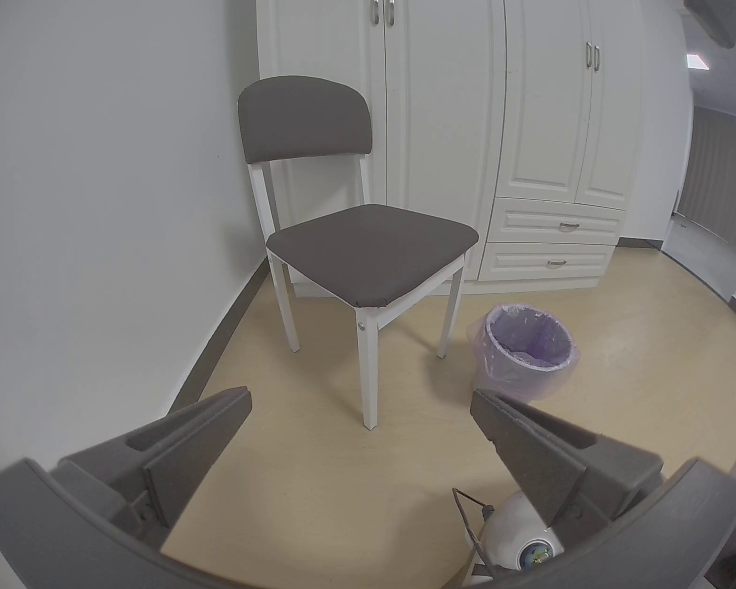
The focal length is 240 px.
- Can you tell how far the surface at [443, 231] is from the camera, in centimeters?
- The surface at [443, 231] sits about 52.0 cm away.
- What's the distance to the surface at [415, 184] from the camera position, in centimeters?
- About 77.1 cm.
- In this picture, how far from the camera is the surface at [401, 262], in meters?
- Looks like 0.406 m.
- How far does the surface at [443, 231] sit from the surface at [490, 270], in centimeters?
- Looks like 58.1 cm.
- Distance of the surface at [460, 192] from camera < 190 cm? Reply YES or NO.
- YES
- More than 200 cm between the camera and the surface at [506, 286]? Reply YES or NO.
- NO
